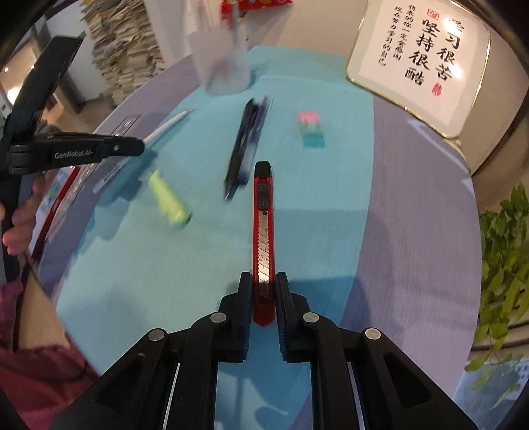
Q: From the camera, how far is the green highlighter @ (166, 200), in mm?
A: 150 mm
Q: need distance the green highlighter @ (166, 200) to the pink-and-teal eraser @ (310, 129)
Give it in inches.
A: 5.5 in
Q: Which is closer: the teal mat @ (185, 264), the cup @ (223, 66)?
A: The teal mat
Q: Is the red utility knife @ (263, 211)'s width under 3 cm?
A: Yes
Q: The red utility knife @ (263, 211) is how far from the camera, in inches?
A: 5.5 in
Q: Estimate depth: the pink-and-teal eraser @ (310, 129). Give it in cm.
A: 16.9 cm
